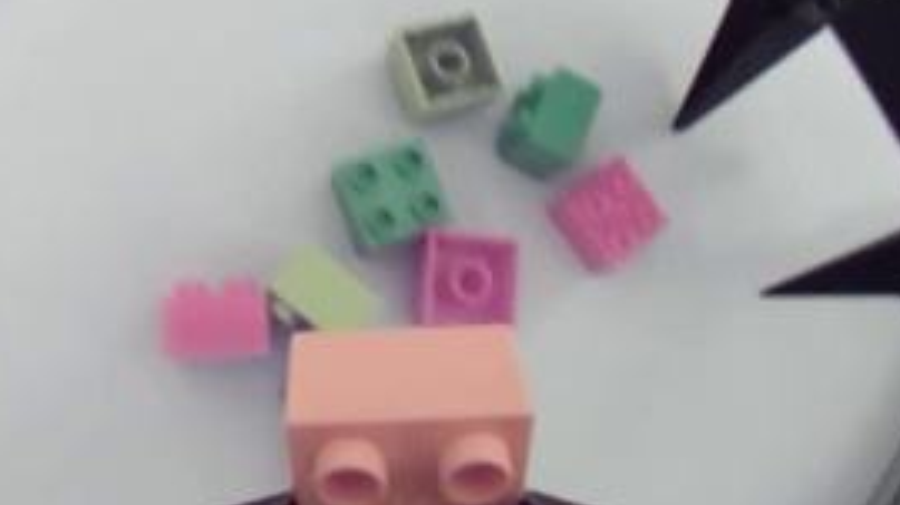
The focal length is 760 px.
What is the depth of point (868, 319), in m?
0.312
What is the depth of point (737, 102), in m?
0.302
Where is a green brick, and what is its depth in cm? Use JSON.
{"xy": [389, 195], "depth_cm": 24.8}
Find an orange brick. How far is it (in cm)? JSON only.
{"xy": [413, 416], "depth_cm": 9.6}
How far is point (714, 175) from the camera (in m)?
0.297
